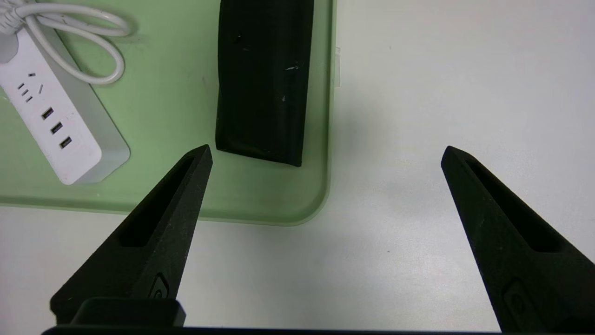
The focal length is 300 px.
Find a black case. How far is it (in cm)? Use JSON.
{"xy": [265, 26], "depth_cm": 20.1}
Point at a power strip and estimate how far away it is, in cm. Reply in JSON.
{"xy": [65, 117], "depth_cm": 23.8}
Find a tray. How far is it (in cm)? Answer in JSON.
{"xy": [160, 103], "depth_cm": 25.9}
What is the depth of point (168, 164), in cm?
26.1
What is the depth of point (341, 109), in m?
0.24
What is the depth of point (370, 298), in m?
0.24
